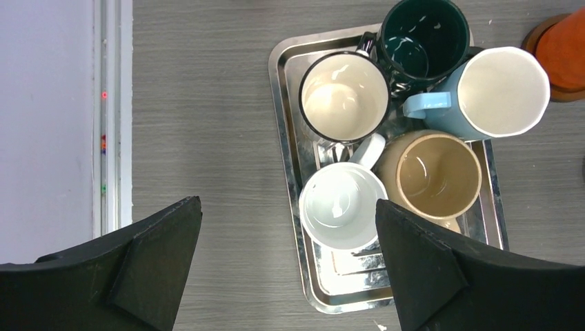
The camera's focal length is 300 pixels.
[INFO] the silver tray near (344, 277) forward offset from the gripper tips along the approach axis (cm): 5.3
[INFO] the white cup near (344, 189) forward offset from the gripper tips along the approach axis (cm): 10.6
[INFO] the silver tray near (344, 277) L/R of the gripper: right
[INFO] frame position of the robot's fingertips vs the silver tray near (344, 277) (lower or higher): higher
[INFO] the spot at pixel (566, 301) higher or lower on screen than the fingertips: lower
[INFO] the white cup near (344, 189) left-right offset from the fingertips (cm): right: 5.9
